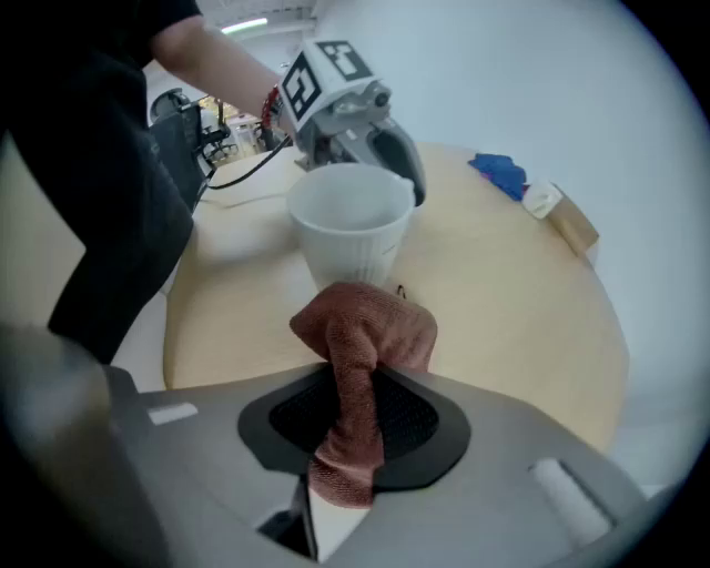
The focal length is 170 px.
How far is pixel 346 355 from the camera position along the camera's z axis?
0.288 ft

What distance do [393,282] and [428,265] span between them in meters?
0.057

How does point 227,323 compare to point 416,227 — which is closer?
point 227,323

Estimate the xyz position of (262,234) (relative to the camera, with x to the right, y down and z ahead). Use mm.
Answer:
(-140, -70, 223)

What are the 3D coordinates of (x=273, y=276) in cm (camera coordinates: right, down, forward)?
(-10.1, -0.6, 18.9)

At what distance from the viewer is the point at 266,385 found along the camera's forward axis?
0.220ft

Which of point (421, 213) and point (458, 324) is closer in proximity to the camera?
point (458, 324)

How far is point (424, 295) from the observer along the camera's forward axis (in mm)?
184

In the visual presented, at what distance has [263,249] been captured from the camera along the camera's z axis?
0.210 meters

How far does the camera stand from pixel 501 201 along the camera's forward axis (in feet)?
1.033

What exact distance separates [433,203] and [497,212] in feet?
0.540

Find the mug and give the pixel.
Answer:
(350, 226)

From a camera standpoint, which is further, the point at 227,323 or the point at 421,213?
the point at 421,213

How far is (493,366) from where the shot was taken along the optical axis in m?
0.144

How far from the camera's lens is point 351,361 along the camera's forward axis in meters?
0.088

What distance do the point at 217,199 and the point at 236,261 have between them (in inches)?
8.42

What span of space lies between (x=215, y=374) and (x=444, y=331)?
0.248 metres

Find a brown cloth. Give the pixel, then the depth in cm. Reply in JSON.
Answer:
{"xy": [366, 333], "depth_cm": 9.2}

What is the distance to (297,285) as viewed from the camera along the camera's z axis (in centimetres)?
18.4
